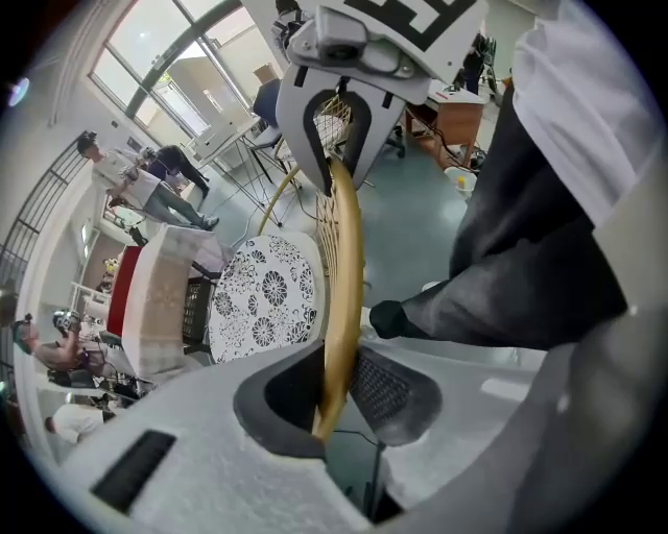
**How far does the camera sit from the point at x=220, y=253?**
~72.4 centimetres.

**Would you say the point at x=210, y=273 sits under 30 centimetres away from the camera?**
No.

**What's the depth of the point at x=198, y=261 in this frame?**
~67.9 centimetres.

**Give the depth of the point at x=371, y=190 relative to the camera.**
~105.9 centimetres.

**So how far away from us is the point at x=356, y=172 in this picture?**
~13.4 centimetres.

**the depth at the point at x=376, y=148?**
~11.8 centimetres.

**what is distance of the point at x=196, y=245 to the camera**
~60.8 centimetres.

